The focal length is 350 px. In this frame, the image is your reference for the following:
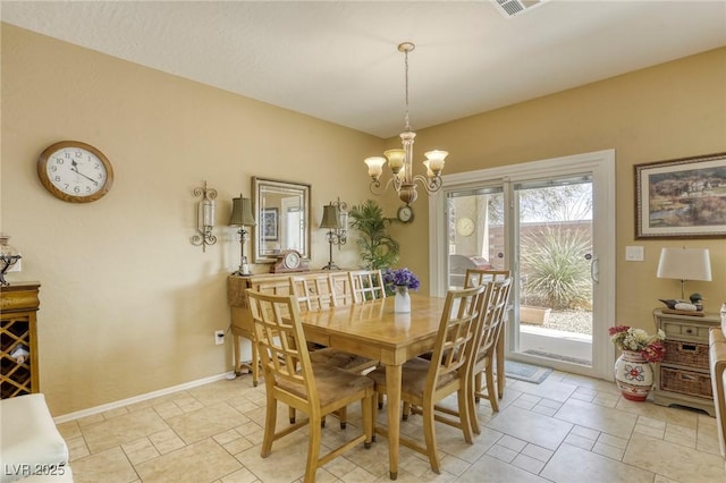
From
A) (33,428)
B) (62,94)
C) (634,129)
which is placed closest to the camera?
(33,428)

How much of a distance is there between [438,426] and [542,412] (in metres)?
0.86

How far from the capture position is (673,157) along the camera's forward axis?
2963 millimetres

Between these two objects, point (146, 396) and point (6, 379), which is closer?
point (6, 379)

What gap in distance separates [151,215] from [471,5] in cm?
291

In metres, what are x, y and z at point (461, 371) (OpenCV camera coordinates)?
(0.61, 0.81, 2.22)

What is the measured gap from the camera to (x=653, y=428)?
2430 millimetres

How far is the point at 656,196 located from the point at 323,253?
332cm

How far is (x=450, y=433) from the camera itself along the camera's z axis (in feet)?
7.85

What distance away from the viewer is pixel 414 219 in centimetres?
481

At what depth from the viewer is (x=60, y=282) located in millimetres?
2598

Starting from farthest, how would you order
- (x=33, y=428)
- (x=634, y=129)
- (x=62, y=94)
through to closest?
1. (x=634, y=129)
2. (x=62, y=94)
3. (x=33, y=428)

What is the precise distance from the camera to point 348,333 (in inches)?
78.0

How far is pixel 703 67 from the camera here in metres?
2.84

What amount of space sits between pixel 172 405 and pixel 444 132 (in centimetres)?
406

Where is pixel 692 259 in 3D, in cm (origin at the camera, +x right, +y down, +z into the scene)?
(246, 13, 265)

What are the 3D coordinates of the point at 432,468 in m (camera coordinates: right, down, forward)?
(0.39, 1.26, 1.97)

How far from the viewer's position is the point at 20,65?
2.45 m

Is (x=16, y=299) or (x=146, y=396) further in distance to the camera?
(x=146, y=396)

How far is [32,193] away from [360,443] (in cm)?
285

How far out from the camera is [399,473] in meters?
1.97

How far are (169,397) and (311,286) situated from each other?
1.51 metres

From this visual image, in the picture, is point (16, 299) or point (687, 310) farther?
point (687, 310)
